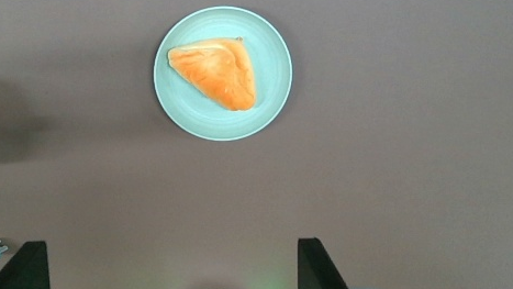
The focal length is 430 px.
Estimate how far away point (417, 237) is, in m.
0.706
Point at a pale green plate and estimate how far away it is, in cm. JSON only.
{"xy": [192, 111], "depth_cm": 64.1}
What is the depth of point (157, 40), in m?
0.622
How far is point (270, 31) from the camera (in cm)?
60.8
